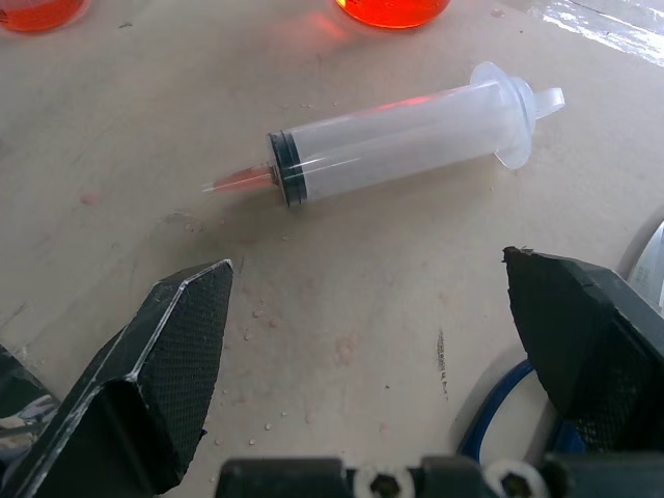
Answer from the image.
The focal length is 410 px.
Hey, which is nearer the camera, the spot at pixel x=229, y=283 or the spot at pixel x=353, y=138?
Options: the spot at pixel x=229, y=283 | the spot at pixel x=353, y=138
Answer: the spot at pixel x=229, y=283
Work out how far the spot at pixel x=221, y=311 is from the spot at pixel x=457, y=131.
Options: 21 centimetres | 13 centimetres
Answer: 13 centimetres
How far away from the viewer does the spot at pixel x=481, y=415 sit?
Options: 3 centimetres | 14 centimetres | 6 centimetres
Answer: 14 centimetres
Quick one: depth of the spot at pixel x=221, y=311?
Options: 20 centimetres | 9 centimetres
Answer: 9 centimetres
